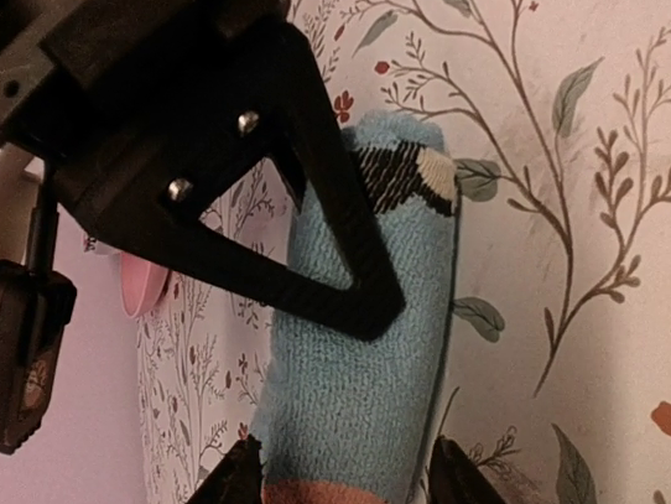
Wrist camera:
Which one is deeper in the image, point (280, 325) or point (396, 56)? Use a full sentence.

Measured from the camera, the farther of point (396, 56) and point (280, 325) is point (396, 56).

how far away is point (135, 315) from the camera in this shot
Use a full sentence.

The camera's distance to point (135, 315) comes out to 38.8 centimeters.

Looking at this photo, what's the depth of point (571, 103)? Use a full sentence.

Measured from the camera, point (571, 103) is 10.5 centimeters away.

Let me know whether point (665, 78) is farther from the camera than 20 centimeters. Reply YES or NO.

NO.

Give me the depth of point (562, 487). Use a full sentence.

Point (562, 487) appears at a camera distance of 9.4 centimeters.

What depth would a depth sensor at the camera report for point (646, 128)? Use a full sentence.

The depth of point (646, 128) is 8.6 centimeters.

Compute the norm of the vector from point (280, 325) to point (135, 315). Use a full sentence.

Between point (280, 325) and point (135, 315), the distance is 33.0 centimeters.

